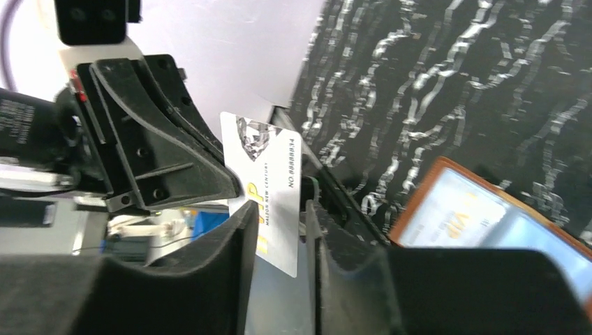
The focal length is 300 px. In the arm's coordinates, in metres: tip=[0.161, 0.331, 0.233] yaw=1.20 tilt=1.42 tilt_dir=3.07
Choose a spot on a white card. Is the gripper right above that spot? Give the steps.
White card: pixel (262, 146)
Spot straight below the gripper: (285, 207)
Error right in the image ≈ 0.007 m (measured in the arm's xy plane; from this camera angle, the point appears left of the landing spot)
Error up in the image ≈ 0.027 m
Image right, in the arm's axes = (cos(yaw), sin(yaw)) = (cos(1.20), sin(1.20)) = (0.362, 0.932)
Image up, in the arm's axes = (-sin(yaw), cos(yaw)) = (-0.932, 0.362)
Move = error right · image right + error up · image up = 0.007 · (0.362, 0.932) + 0.027 · (-0.932, 0.362) = (-0.023, 0.016) m
Target = tip + move = (0.161, 0.331) + (-0.023, 0.016) = (0.138, 0.347) m
Length of the move = √((-0.023)² + 0.016²) = 0.028 m
Lined up (within 0.02 m)? 0.028 ≥ 0.02, so no
